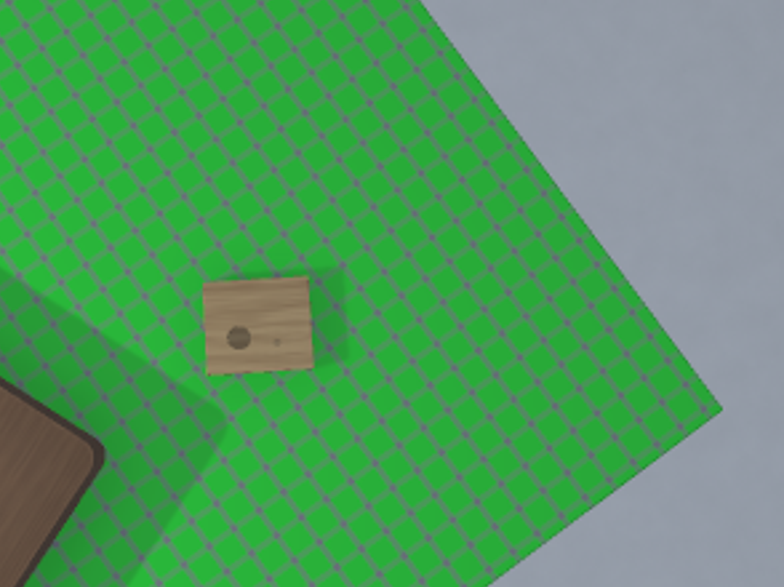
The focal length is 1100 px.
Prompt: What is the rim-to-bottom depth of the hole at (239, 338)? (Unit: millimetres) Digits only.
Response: 9

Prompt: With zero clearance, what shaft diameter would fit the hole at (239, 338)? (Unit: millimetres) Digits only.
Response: 19

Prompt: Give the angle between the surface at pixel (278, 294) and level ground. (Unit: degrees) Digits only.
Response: 0

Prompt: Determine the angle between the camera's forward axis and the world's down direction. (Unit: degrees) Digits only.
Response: 7

